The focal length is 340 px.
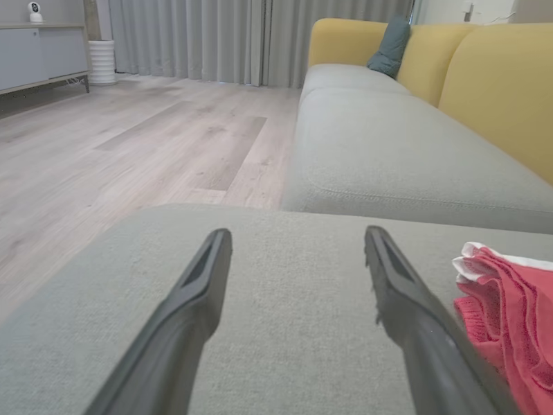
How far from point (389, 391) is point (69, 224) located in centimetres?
111.7

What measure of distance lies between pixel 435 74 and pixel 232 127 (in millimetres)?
1188

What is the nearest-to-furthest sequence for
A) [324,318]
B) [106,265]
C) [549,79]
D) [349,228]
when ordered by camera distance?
[324,318]
[106,265]
[349,228]
[549,79]

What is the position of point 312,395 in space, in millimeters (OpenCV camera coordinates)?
(24, 125, 222)

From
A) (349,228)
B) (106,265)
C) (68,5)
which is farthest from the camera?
(68,5)

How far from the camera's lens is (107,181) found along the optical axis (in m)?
1.363

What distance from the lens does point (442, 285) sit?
315 millimetres

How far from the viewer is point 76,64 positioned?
102.02 inches

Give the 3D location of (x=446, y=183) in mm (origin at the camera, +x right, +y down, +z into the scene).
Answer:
(327, -47, 629)

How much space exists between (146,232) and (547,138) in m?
0.901

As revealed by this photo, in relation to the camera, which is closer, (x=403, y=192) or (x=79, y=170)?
(x=403, y=192)

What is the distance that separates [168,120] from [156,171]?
864mm

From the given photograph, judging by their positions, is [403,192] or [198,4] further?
[198,4]

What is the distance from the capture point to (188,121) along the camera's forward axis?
221.5 cm

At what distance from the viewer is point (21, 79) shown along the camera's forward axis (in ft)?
6.906

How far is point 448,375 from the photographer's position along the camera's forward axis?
0.061 m

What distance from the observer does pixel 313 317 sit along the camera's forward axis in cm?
28.1

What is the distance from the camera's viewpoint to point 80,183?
1.338m

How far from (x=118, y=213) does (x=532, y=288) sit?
1167 mm

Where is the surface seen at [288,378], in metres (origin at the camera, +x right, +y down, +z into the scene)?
(0.009, 0.119, 0.233)

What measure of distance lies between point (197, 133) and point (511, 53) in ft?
5.070

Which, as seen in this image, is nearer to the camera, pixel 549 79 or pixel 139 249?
pixel 139 249

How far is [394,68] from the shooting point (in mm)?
2227
